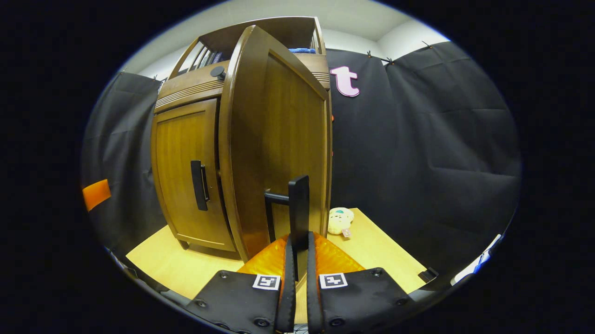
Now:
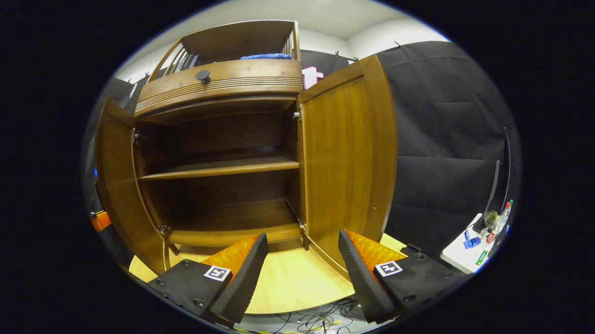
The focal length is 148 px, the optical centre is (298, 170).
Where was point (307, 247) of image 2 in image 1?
hidden
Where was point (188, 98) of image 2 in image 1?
[205, 95]
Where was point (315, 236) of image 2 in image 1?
hidden
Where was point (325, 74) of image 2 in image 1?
[359, 74]
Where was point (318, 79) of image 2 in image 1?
[351, 79]
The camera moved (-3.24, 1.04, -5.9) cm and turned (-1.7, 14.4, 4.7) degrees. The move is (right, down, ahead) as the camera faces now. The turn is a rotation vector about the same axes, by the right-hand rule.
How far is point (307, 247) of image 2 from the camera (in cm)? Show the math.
In image 1: hidden, so can't triangulate
Depth ≈ 50.6 cm
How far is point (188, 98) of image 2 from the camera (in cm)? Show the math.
In image 1: (205, 95)
Lens distortion: too large to triangulate
Depth ≈ 26.7 cm
